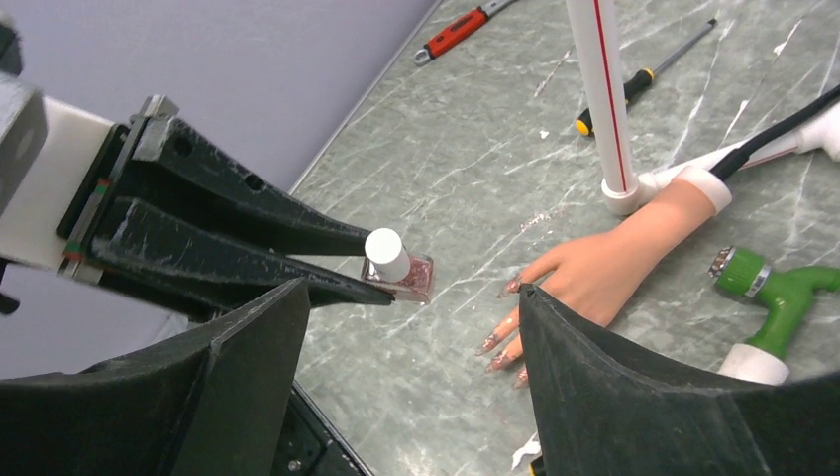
<question>If a depth map placed the small bottle at (397,272) at the distance where the green fitting at (786,290) really is, would the mapped distance for the small bottle at (397,272) be too low or too high?</question>
<answer>too high</answer>
<question>After rotating the image a quarter turn to the left, would the small bottle at (397,272) sit above or below the green fitting at (786,290)?</question>
<answer>below</answer>
<question>In a photo editor, should I drag the small bottle at (397,272) right or left to bring it horizontally closer to the green fitting at (786,290)?</question>
<answer>right</answer>
